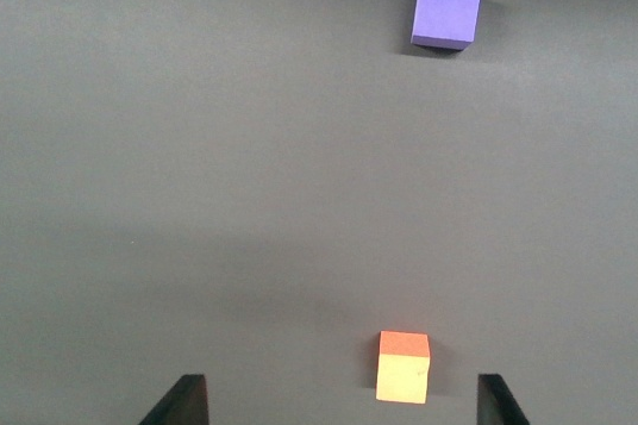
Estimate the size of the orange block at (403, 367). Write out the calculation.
Real span ≈ 8.4 cm
Endpoints: (400, 402), (406, 333)
Span in pixels = sqrt((406 - 400)^2 + (402 - 333)^2) = 69 px
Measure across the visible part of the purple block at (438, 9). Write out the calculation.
Real span ≈ 6.2 cm
Endpoints: (415, 6), (477, 15)
Span in pixels = sqrt((477 - 415)^2 + (15 - 6)^2) = 63 px
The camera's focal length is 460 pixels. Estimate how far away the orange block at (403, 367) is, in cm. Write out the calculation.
Depth = focal length * real span / span in pixels = 460 * 8.4 / 69 = 56.0 cm
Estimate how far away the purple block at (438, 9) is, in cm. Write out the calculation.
Depth = focal length * real span / span in pixels = 460 * 6.2 / 63 = 45.3 cm
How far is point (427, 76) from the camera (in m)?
0.529
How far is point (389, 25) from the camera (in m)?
0.519
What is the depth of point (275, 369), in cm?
62.6
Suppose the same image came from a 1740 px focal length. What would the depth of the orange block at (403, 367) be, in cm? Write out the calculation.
Depth = focal length * real span / span in pixels = 1740 * 8.4 / 69 = 211.8 cm
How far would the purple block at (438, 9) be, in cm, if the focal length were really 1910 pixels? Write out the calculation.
Depth = focal length * real span / span in pixels = 1910 * 6.2 / 63 = 188.0 cm
